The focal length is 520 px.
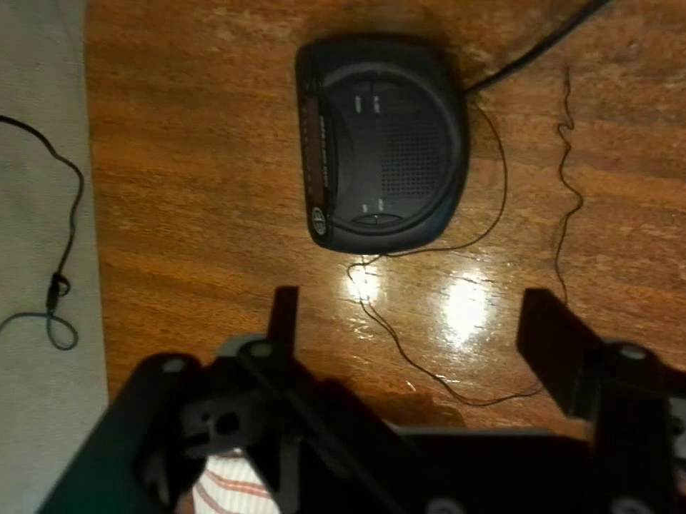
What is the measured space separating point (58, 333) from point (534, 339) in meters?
1.557

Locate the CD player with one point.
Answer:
(386,143)

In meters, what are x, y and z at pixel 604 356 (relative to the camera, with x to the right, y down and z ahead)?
(0.060, 0.023, 0.124)

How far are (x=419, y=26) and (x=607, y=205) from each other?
0.166 m

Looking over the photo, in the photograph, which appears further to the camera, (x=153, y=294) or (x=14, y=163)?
(x=14, y=163)

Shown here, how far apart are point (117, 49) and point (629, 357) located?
1.214 feet

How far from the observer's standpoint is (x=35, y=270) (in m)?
1.375

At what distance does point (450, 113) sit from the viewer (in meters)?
0.304

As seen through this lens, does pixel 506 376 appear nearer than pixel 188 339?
Yes

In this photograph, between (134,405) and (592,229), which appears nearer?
(134,405)

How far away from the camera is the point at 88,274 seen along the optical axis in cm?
135.2

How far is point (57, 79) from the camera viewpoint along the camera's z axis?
3.838 feet

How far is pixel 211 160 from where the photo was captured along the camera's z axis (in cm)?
38.1

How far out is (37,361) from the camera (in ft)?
4.880

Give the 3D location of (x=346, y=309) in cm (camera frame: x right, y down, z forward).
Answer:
(0.2, 4.1, 40.6)

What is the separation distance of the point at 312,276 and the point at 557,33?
225 mm

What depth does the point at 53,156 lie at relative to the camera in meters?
1.245

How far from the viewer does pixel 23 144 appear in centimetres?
124.5
